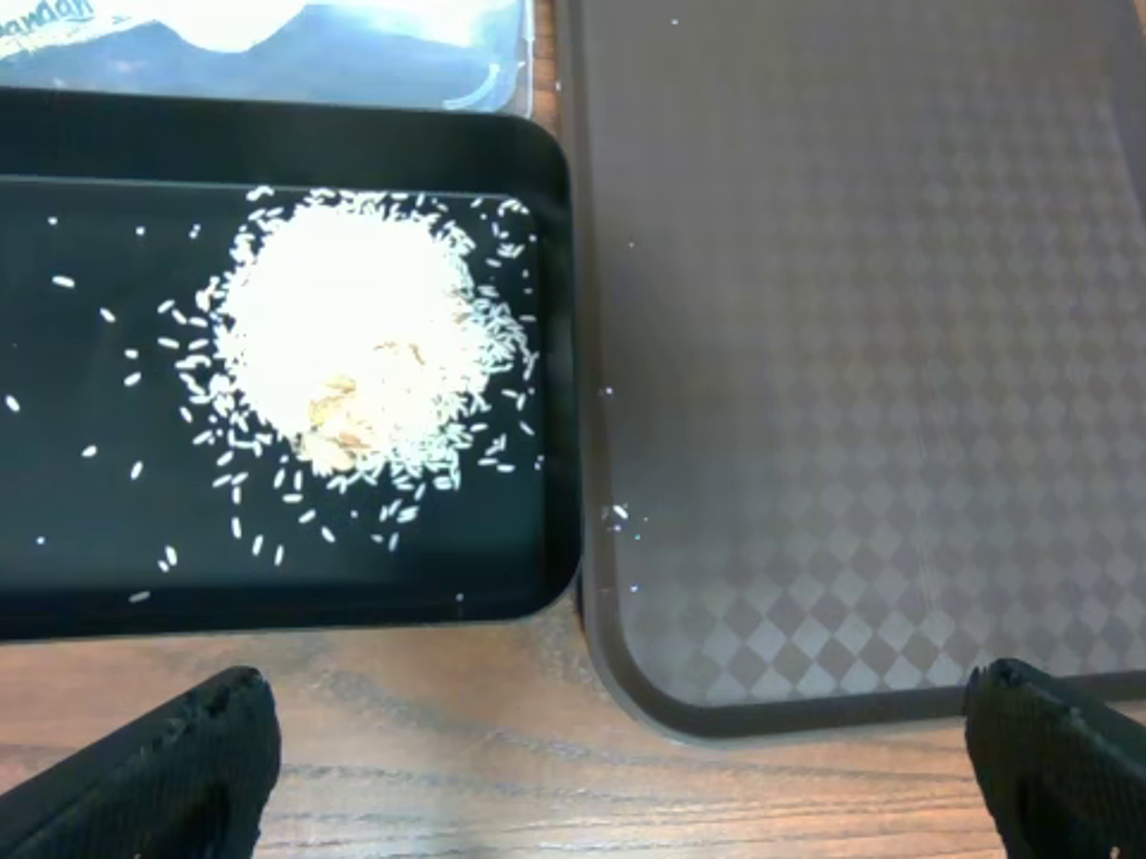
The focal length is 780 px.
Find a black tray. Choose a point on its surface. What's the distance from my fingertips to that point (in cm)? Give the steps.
Where the fingertips would meet: pixel (609, 706), depth: about 9.5 cm
Black tray: pixel (82, 189), depth: about 29.9 cm
Forward = object depth - fingertip depth = 29.9 - 9.5 = 20.4 cm
Right of the fingertips: about -20.7 cm
Down from the fingertips: about -12.8 cm
Total distance = sqrt(forward^2 + right^2 + down^2) = sqrt(20.4^2 + (-20.7)^2 + (-12.8)^2) = 31.8 cm
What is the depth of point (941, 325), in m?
0.34
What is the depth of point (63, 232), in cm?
29.3
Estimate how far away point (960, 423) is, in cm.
33.2
